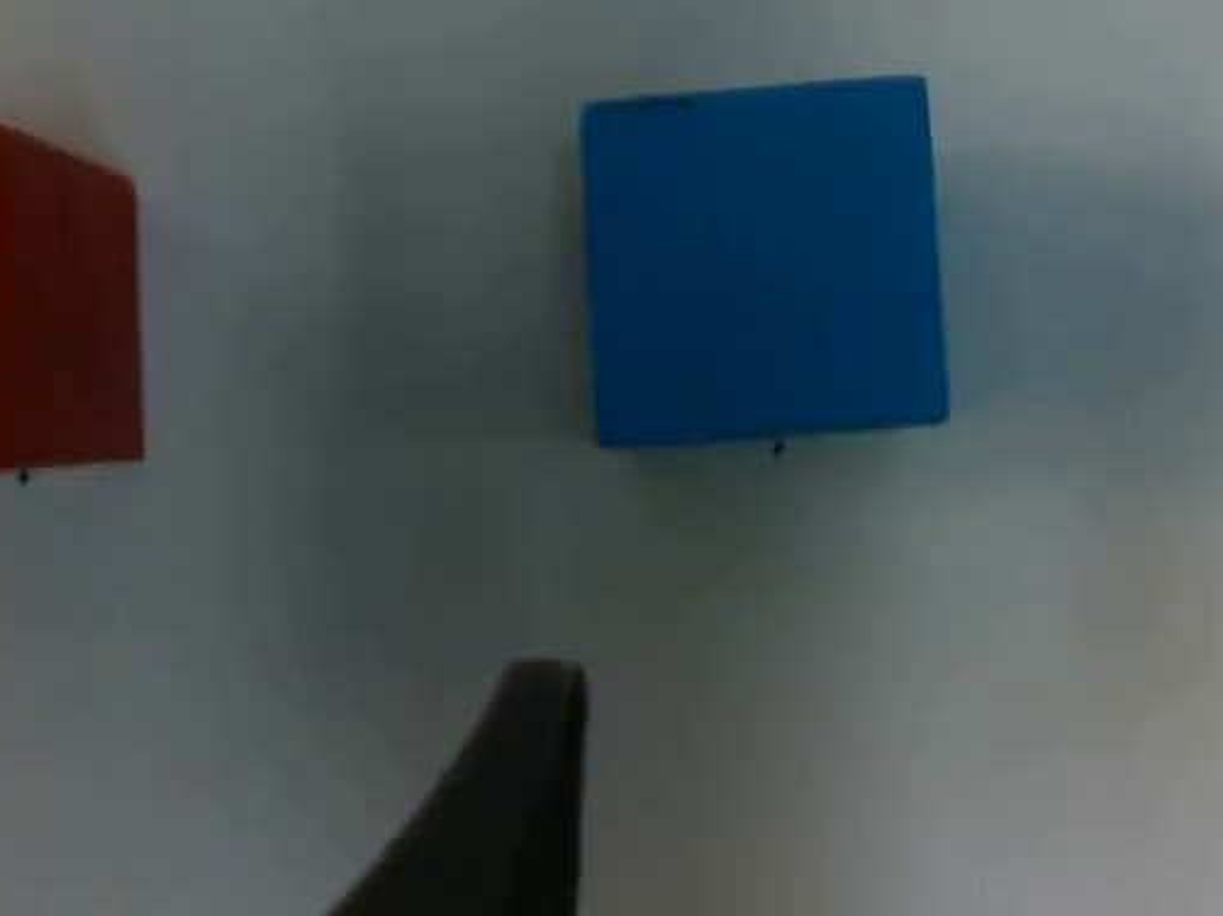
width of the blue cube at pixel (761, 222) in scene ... 4.9 cm
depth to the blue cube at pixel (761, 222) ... 21.1 cm
